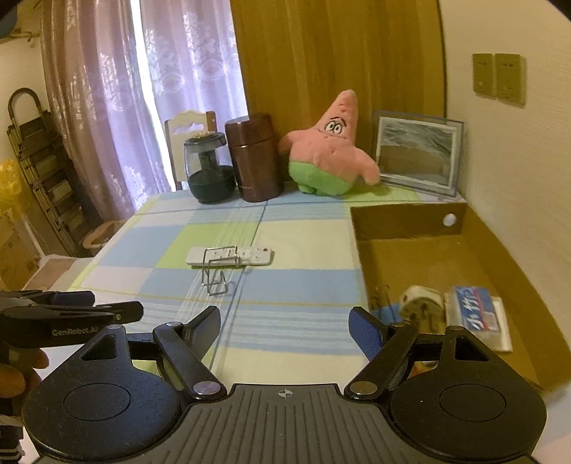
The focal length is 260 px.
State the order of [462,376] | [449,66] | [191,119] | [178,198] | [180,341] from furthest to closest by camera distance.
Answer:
[191,119] > [178,198] > [449,66] > [180,341] > [462,376]

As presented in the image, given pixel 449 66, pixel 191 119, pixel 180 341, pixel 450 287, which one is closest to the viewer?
pixel 180 341

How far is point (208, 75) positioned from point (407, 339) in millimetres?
1581

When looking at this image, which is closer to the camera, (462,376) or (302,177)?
(462,376)

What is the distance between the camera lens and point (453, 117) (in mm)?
494

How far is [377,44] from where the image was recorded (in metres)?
0.455

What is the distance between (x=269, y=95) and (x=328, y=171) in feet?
0.798

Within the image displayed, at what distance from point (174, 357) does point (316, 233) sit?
420mm

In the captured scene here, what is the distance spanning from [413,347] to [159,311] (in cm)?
36.9

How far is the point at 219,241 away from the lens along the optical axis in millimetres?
496

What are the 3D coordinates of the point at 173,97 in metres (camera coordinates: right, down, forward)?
(-0.660, -0.886, 1.301)

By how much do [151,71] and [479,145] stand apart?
165.5 cm

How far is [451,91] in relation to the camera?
18.36 inches

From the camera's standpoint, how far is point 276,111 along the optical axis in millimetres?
584

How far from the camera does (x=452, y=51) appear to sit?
0.395 m

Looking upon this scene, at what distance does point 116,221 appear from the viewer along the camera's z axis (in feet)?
6.004

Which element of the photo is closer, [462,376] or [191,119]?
[462,376]

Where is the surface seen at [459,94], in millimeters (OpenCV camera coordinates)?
(397, -348, 439)

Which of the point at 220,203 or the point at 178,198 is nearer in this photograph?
the point at 220,203

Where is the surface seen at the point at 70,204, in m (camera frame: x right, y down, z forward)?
(-1.777, -0.350, 1.657)

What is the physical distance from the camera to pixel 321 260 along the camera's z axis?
410 mm

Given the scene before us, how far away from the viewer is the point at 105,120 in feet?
4.455

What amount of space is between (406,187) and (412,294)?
15.03 inches
